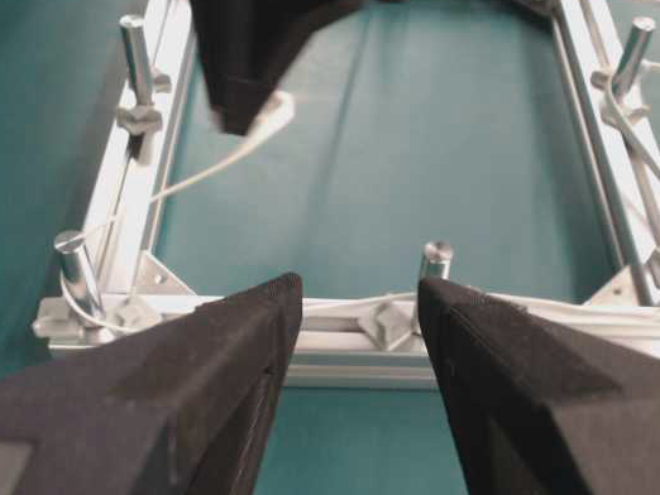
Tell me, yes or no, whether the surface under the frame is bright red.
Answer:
No, the surface under the frame is not bright red.
The point at column 397, row 147 is further than the point at column 634, row 326 by how much? Use a full sentence.
Answer:
The range offset of the point at column 397, row 147 beyond the point at column 634, row 326 is 11.1 cm.
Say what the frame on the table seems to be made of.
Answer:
Silvery metal, probably aluminium.
Work out whether the pins at pixel column 138, row 57 or the point at column 489, row 490 is the more distant one. Use a full sentence.
Answer:
Looking at the pins at pixel column 138, row 57 and the point at column 489, row 490, the one further back is the pins at pixel column 138, row 57.
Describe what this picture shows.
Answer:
Dark gripper fingers reach over a silvery metal frame with upright metal pegs and a pale cord strung around them, all on a dark teal surface.
Quick check: how far is the pins at pixel column 138, row 57 from the point at column 545, row 56? Use a full sentence.
Answer:
The distance from the pins at pixel column 138, row 57 to the point at column 545, row 56 is 27.6 cm.
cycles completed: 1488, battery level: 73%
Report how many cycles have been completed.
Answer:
1488 cycles have been completed.
